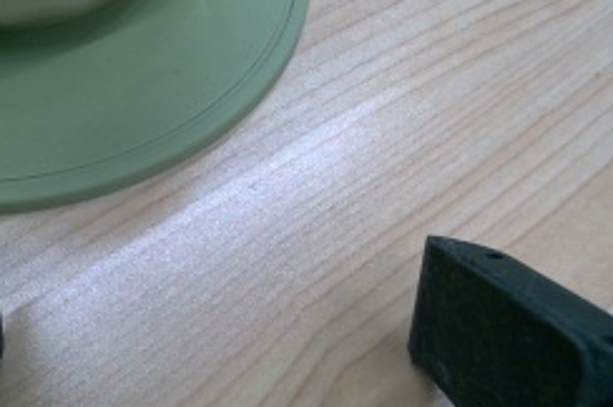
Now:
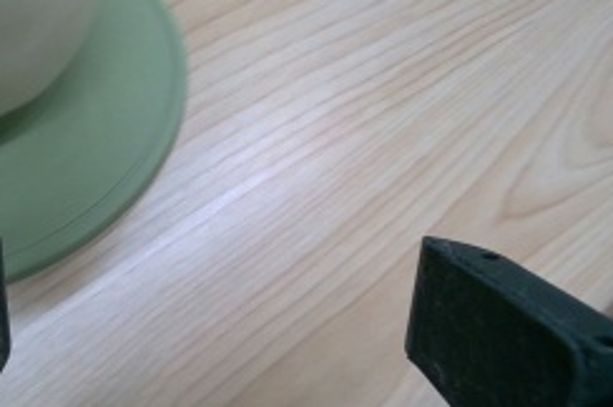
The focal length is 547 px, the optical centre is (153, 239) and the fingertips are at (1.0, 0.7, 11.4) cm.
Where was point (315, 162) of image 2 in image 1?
[465, 74]
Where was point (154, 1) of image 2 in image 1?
out of view
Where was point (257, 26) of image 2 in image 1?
out of view
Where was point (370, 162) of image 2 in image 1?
[535, 75]
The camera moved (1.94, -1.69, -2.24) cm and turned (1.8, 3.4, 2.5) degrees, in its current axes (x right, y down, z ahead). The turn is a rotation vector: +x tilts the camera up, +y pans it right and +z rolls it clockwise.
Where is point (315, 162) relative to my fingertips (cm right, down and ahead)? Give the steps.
Match in image 1: (465, 74)
Lens distortion: small
Without the rotation = (465, 74) rotated by (-1.8, -3.4, -2.5) degrees = (414, 85)
Shift in x = 414 - 315 = 99 px
Pixels from centre = 414 - 153 = 261 px
Depth = (focal length * move right - pixels from centre * move ahead) / shift = (547 * 1.94 - 261 * (-2.24)) / 99 = (1061.18 - (-584.64)) / 99 = 1645.82 / 99 = 16.6 cm
Right of the camera = (x - centre x) * depth / focal length = (315 - 153) * 16.6 / 547 = 4.9 cm
Down from the camera = (y - centre y) * depth / focal length = (162 - 239) * 16.6 / 547 = -2.3 cm
From the fingertips = (right, down, depth) - fingertips = (4.9, -2.3, 16.6) - (1.0, 0.7, 11.4) = (3.9, -3.0, 5.2) cm
Would closing now pinch that exact spot? no
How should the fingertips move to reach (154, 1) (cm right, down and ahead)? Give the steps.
Match in image 1: out of view, so can't triangulate
Depth by eye: about 18.7 cm
Right of the camera = (x - centre x) * depth / focal length = (154 - 153) * 18.7 / 547 = 0.0 cm
Down from the camera = (y - centre y) * depth / focal length = (1 - 239) * 18.7 / 547 = -8.1 cm
From the fingertips = (right, down, depth) - fingertips = (0.0, -8.1, 18.7) - (1.0, 0.7, 11.4) = (-1.0, -8.8, 7.3) cm
Would closing now pinch that exact spot? no
